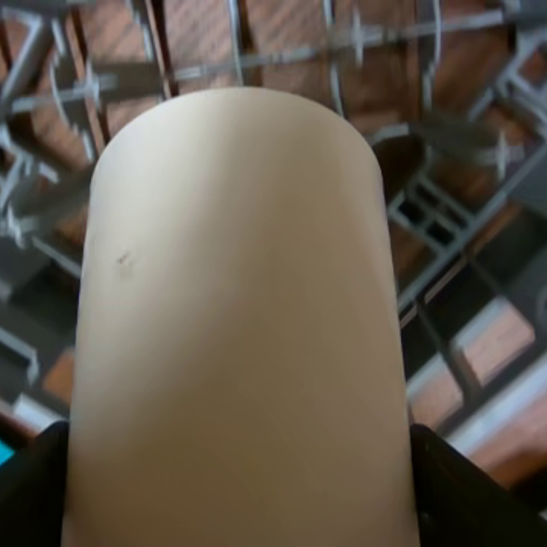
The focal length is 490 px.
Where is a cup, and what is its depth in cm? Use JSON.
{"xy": [234, 289], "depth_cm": 7.3}
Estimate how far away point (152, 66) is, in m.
0.218
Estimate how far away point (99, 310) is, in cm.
8.1
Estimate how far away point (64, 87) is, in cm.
22.8
